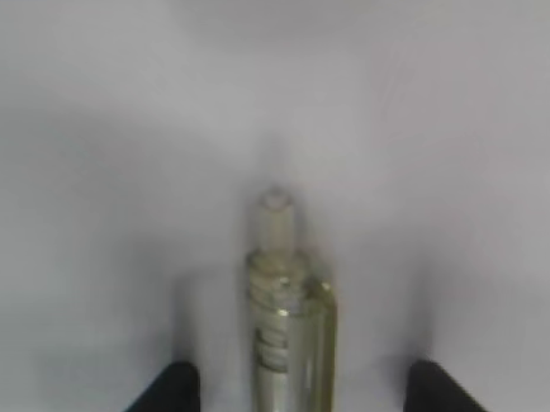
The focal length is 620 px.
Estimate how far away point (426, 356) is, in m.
0.116
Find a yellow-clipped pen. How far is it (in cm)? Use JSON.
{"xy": [290, 341], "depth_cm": 10.6}
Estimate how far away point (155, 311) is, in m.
0.111
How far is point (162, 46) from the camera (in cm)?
9.1
